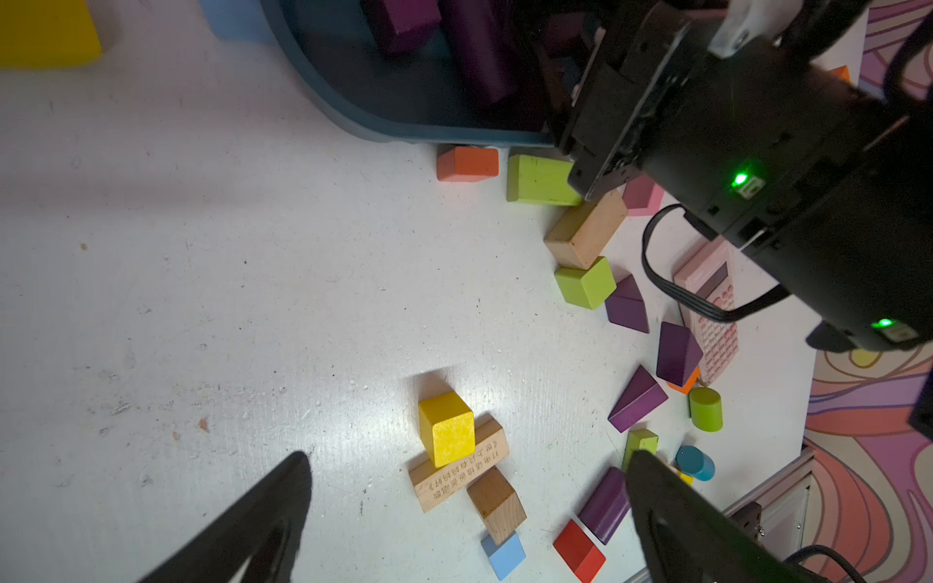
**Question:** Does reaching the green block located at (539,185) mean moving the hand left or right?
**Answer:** right

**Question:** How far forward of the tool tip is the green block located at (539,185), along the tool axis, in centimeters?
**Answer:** 17.3 centimeters

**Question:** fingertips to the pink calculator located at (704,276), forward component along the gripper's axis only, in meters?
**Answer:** 0.240 meters

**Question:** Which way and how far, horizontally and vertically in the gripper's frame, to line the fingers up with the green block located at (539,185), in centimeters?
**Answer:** 5.1 centimeters right / 4.4 centimeters up

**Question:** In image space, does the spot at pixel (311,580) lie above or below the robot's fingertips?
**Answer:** below

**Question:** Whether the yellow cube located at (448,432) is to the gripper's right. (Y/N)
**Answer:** N

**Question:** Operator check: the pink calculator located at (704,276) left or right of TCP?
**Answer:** right

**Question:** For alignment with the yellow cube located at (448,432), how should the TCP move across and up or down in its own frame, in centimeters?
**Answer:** 1.2 centimeters left / 8.3 centimeters down

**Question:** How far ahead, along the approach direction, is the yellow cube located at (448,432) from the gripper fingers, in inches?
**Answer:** 3.3 inches

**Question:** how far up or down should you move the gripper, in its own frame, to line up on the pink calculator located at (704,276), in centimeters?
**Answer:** 5.4 centimeters down

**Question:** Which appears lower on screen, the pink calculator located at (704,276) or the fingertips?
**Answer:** the fingertips

